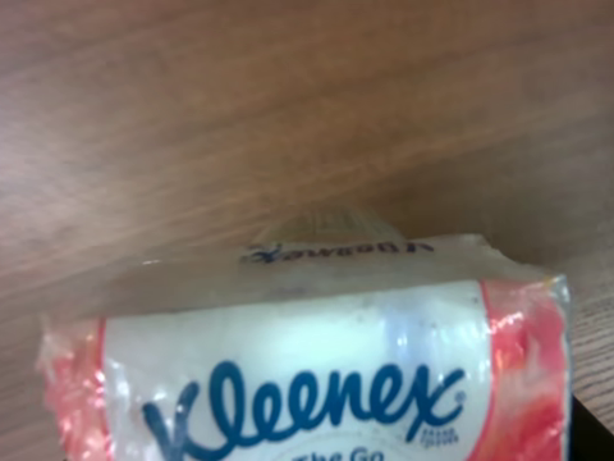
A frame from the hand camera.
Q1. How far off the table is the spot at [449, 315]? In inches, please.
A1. ~8.0 in

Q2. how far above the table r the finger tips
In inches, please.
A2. ~6.2 in

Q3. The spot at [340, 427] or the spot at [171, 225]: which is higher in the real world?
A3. the spot at [340, 427]

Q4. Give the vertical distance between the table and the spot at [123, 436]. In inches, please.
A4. ~8.0 in

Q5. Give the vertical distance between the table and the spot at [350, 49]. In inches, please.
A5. ~0.0 in

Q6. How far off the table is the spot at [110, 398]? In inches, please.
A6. ~8.0 in

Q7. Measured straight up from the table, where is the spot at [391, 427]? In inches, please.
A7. ~8.0 in

